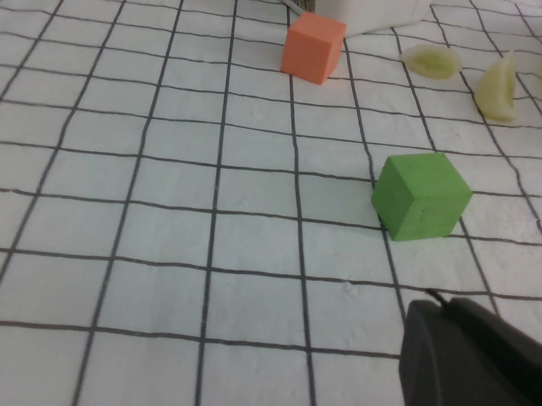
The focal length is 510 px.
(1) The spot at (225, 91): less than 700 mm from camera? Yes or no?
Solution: Yes.
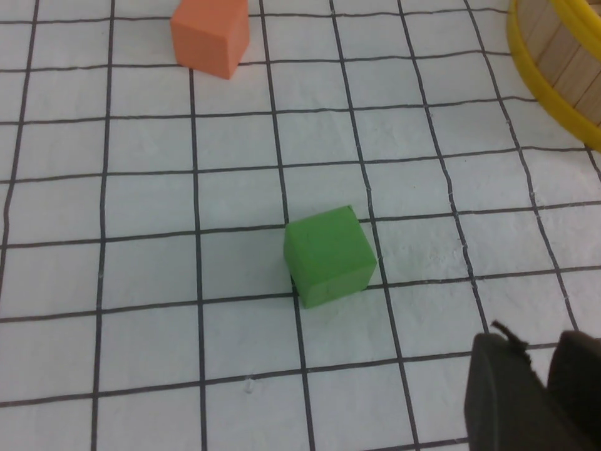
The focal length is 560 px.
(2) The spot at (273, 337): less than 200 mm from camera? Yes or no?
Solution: No.
